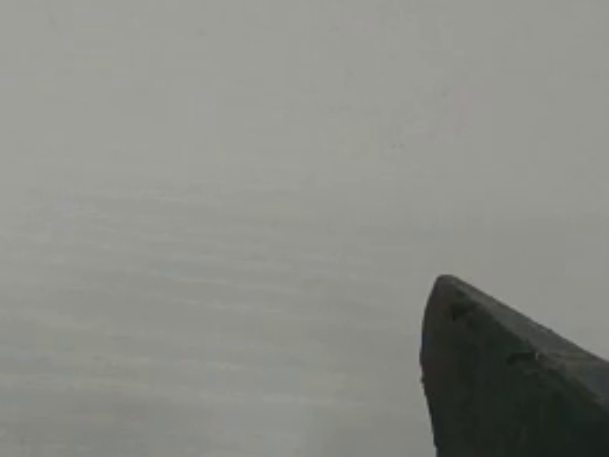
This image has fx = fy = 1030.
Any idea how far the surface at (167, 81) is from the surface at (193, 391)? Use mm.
The distance is about 72 mm.
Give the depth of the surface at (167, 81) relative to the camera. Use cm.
The depth is 22.9 cm.
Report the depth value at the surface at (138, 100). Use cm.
Around 22.6 cm.
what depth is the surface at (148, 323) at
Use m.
0.203 m from the camera.
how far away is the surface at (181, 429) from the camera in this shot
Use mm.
194 mm from the camera.
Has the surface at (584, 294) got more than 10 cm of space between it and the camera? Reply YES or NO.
YES
